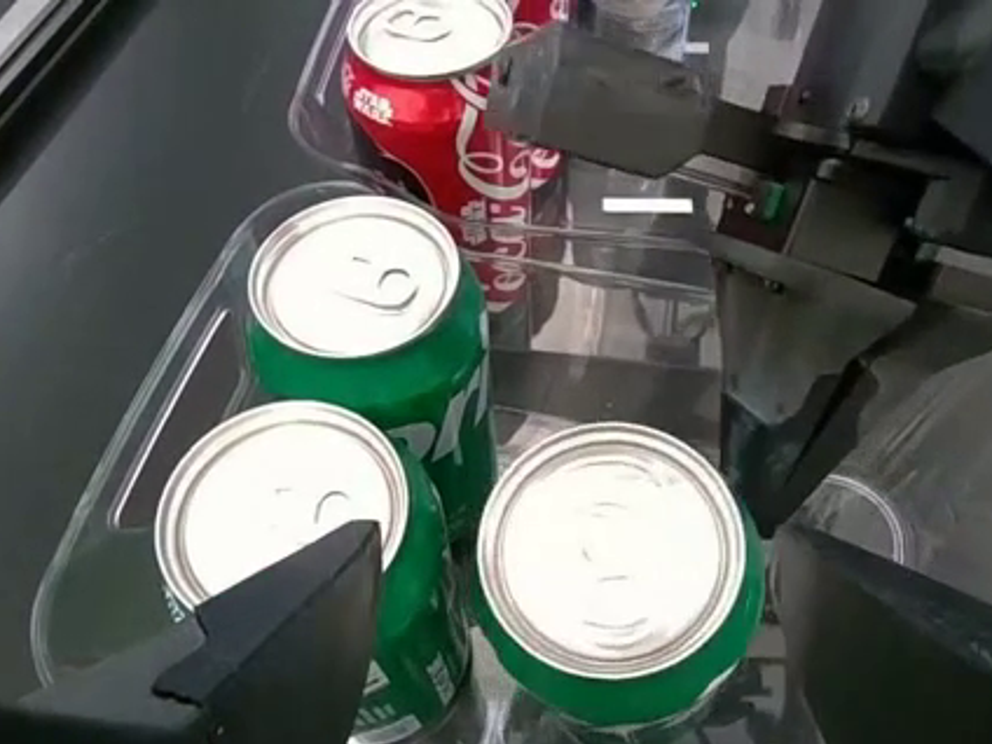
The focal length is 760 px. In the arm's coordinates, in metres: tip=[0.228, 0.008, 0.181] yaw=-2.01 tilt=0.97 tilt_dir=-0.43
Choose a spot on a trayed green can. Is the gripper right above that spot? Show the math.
Trayed green can: pixel (621, 553)
Spot straight below the gripper: (569, 663)
Offset right in the picture: about 0.011 m
Offset up in the picture: about 0.022 m
Picture right, in the arm's axes = (cos(yaw), sin(yaw)) = (cos(-2.01), sin(-2.01)) = (-0.425, -0.905)
Picture up, in the arm's axes = (-sin(yaw), cos(yaw)) = (0.905, -0.425)
Move = offset right * picture right + offset up * picture up = 0.011 * (-0.425, -0.905) + 0.022 * (0.905, -0.425) = (0.015, -0.019) m
New position = tip + move = (0.228, 0.008) + (0.015, -0.019) = (0.243, -0.011) m
Distance to move = sqrt(0.015^2 + (-0.019)^2) = 0.024 m
Lined up (within 0.02 m)? 0.024 >= 0.02, so no
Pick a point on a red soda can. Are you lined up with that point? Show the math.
Red soda can: pixel (422, 43)
Spot straight below the gripper: (569, 663)
Offset right in the picture: about -0.040 m
Offset up in the picture: about 0.195 m
Picture right, in the arm's axes = (cos(yaw), sin(yaw)) = (cos(-2.01), sin(-2.01)) = (-0.425, -0.905)
Picture up, in the arm's axes = (-sin(yaw), cos(yaw)) = (0.905, -0.425)
Move = offset right * picture right + offset up * picture up = -0.040 * (-0.425, -0.905) + 0.195 * (0.905, -0.425) = (0.193, -0.047) m
New position = tip + move = (0.228, 0.008) + (0.193, -0.047) = (0.421, -0.039) m
Distance to move = sqrt(0.193^2 + (-0.047)^2) = 0.199 m
Lined up (within 0.02 m)? 0.199 >= 0.02, so no
